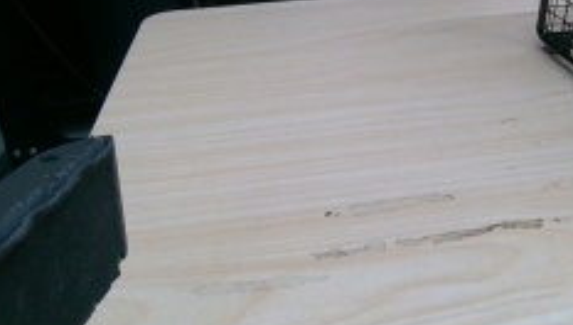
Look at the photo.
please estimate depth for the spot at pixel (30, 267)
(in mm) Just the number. 67
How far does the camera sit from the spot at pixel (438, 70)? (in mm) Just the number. 343
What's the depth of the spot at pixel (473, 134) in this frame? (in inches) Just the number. 10.8
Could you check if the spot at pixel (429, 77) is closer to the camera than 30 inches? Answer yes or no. yes
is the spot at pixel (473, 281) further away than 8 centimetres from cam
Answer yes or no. yes
